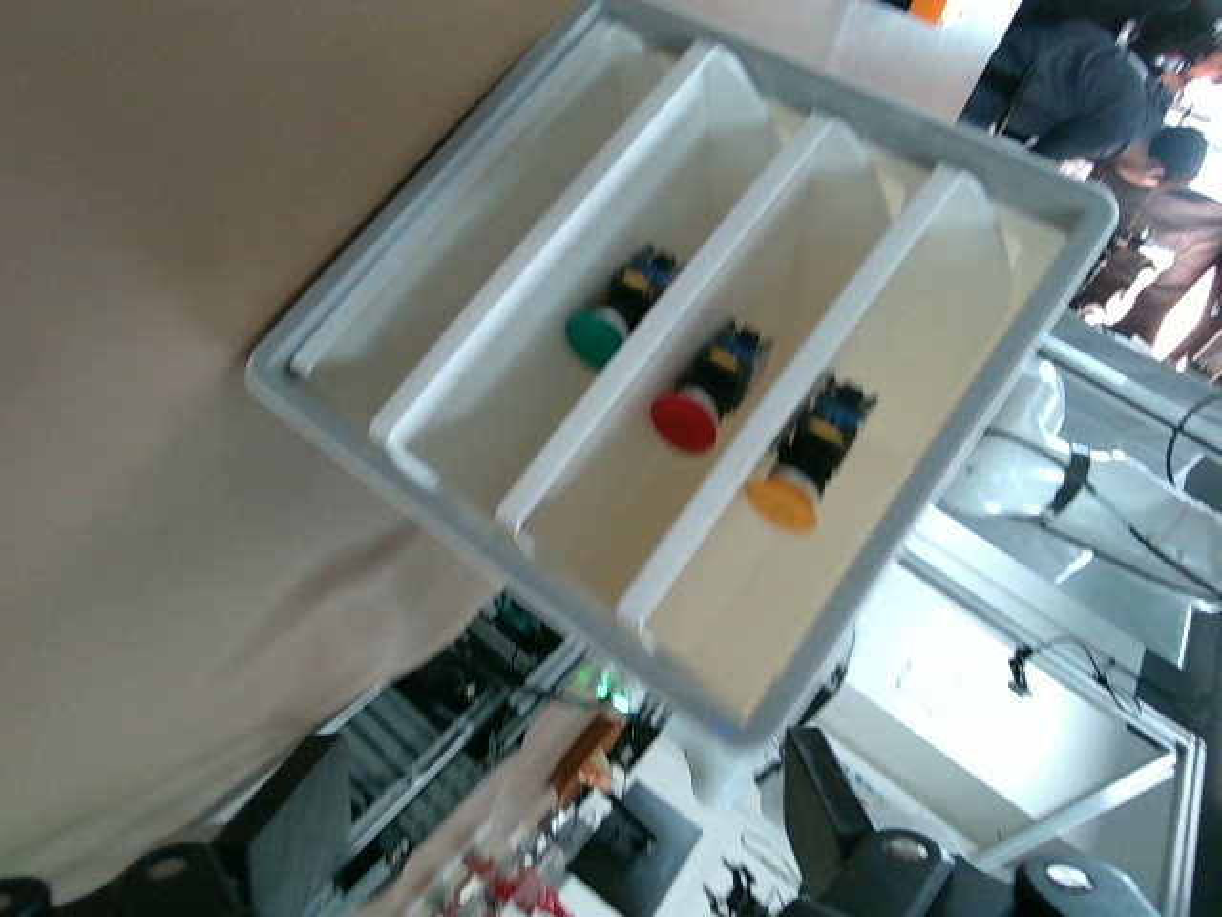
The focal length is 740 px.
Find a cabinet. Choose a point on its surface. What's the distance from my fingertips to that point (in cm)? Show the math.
Where the fingertips would meet: pixel (570, 746), depth ≈ 16.4 cm
Cabinet: pixel (344, 390), depth ≈ 34.9 cm
Forward = object depth - fingertip depth = 34.9 - 16.4 = 18.5 cm
Right of the fingertips ≈ -11.8 cm
Down from the fingertips ≈ -9.8 cm
Distance = sqrt(forward^2 + right^2 + down^2) = sqrt(18.5^2 + (-11.8)^2 + (-9.8)^2) = 24.0 cm
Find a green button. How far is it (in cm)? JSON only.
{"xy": [598, 337], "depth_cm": 40.2}
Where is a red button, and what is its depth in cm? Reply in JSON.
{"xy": [684, 417], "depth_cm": 38.9}
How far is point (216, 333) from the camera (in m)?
0.330
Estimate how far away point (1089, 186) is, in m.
0.324
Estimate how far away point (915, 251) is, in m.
0.364
